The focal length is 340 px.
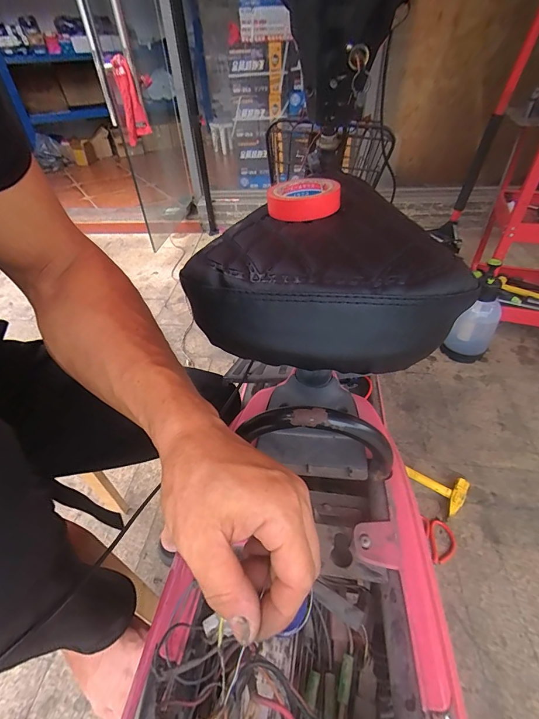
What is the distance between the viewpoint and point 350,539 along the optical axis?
0.895 ft

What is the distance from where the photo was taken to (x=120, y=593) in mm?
362

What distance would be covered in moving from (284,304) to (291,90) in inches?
73.84

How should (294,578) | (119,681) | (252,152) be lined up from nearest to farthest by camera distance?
(294,578), (119,681), (252,152)

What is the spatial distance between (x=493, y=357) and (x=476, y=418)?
1.031ft

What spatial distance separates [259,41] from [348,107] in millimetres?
1283

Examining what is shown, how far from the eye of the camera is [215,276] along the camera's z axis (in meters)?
0.22

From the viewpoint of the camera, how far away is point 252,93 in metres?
1.58

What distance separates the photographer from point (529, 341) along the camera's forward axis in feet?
4.26

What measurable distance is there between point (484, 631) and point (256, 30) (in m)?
2.09

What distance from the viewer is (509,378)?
113.8cm

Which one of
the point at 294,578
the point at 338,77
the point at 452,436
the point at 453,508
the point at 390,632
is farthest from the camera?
the point at 452,436

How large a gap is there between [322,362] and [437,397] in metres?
1.02

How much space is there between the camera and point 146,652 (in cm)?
22.4

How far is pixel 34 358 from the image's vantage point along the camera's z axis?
17.56 inches

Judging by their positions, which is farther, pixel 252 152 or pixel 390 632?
pixel 252 152

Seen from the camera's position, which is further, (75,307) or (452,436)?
(452,436)

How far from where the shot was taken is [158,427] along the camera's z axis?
21.1 cm

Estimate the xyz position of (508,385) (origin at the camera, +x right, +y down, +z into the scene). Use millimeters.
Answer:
(794, 86, 1117)

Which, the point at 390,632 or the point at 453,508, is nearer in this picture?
the point at 390,632

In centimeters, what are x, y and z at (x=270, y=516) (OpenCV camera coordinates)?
(0.0, 8.1, 17.3)

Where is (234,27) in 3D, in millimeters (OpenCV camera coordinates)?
(-141, -1327, 1346)

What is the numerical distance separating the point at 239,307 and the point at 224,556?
0.456 ft
